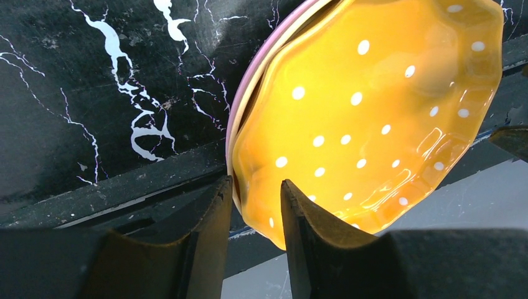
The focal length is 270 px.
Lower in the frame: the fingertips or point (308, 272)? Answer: Point (308, 272).
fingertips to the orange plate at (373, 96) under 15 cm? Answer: Yes.
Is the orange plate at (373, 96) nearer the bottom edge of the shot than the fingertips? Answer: No.
